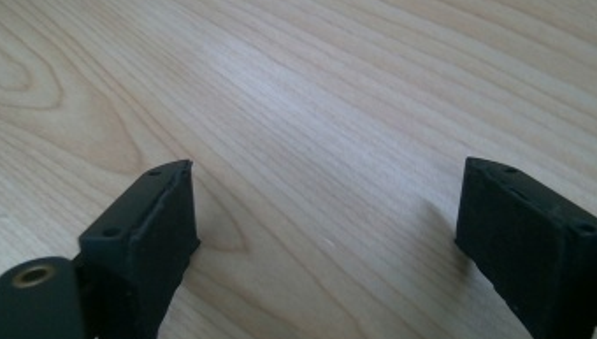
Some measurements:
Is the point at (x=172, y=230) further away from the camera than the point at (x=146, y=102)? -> nope
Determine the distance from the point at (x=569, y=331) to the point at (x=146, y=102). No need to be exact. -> 12 centimeters
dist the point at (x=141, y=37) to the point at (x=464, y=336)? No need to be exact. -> 13 centimeters
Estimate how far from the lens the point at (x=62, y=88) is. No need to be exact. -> 12 centimeters
